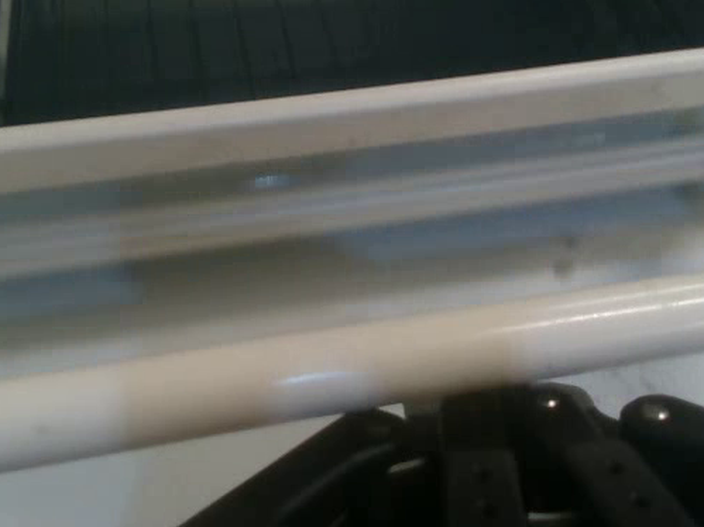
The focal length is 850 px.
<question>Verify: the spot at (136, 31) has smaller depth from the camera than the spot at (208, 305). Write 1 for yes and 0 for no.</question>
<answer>0</answer>
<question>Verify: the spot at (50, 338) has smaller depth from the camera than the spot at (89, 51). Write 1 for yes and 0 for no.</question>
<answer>1</answer>
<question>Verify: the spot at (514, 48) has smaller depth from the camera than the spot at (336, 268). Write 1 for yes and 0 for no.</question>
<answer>0</answer>
